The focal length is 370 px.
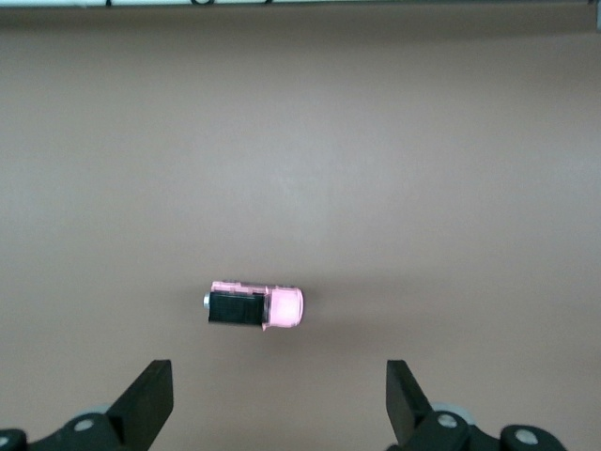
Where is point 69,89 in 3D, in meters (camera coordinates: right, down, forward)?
(-0.336, -0.201, 0.518)

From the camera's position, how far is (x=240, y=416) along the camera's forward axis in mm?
526

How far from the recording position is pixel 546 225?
1.708 ft

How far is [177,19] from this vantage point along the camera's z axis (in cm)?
51.9

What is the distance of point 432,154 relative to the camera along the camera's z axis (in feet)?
1.703

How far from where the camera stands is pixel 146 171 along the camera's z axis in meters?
0.520

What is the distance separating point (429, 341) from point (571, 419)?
0.235 metres

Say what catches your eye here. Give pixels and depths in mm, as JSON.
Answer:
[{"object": "jeep", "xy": [255, 306], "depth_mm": 498}]

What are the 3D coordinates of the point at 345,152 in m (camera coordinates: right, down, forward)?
(0.059, -0.110, 0.520)

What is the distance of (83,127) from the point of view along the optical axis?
0.519 meters

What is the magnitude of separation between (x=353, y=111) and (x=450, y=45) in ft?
0.555

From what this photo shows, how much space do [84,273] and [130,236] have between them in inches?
3.43

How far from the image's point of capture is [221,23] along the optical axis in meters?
0.519

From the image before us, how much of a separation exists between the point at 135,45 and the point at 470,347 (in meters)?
0.651

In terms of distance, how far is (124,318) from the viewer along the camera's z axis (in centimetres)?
52.4
